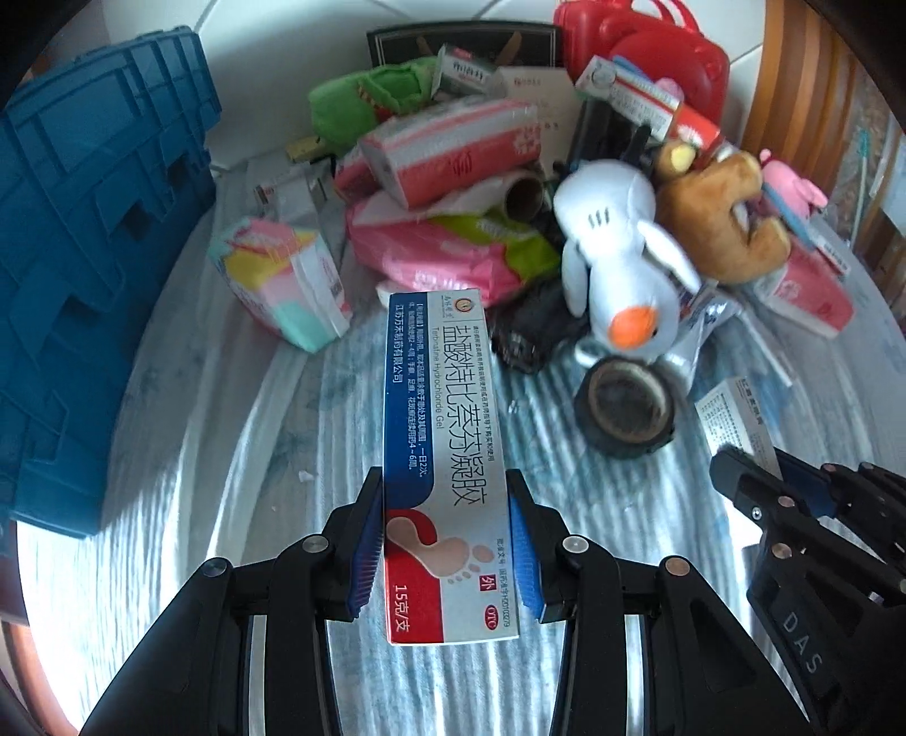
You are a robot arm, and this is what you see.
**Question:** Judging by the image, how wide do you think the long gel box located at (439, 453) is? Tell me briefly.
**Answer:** That'd be about 1.5 inches.

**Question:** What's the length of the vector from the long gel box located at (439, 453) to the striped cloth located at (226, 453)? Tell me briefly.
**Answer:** Close to 5.9 inches.

